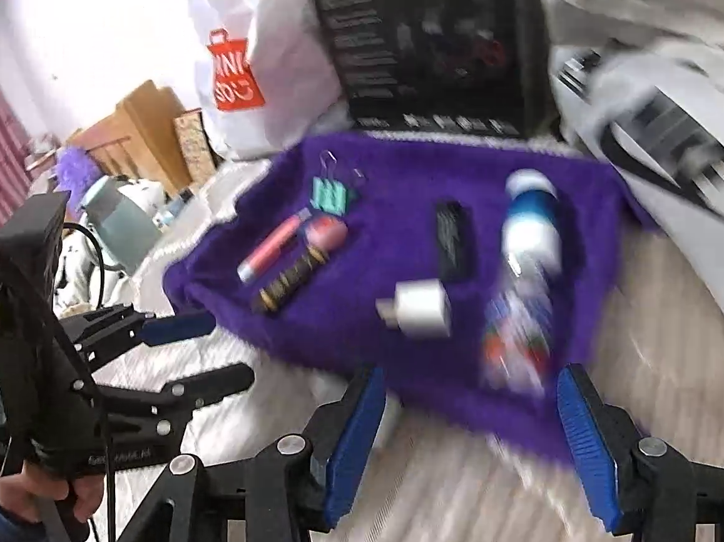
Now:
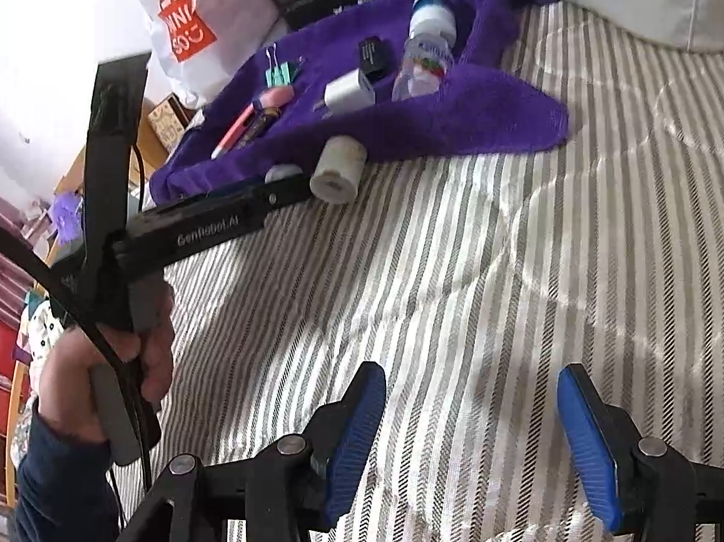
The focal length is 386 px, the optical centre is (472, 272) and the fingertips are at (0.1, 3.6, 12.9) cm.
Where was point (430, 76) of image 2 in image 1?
[534, 365]
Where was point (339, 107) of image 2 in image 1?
[411, 329]
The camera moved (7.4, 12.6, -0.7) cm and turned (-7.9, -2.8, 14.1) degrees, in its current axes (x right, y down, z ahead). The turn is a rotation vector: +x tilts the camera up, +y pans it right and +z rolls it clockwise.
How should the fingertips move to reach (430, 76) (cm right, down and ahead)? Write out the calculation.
Match in image 1: (534, 365)
Lens distortion: too large to triangulate
Depth by eye ≈ 20.3 cm
Right of the camera ≈ -2.4 cm
Down from the camera ≈ -11.4 cm
From the fingertips = (right, down, depth) - fingertips = (-2.4, -11.4, 20.3) - (0.1, 3.6, 12.9) = (-2.5, -15.0, 7.4) cm
Between the fingers? no
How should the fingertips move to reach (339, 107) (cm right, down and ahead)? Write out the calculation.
Match in image 1: (411, 329)
Lens distortion: too large to triangulate
Depth by eye ≈ 24.3 cm
Right of the camera ≈ -9.4 cm
Down from the camera ≈ -11.7 cm
From the fingertips = (right, down, depth) - fingertips = (-9.4, -11.7, 24.3) - (0.1, 3.6, 12.9) = (-9.5, -15.3, 11.4) cm
Between the fingers? no
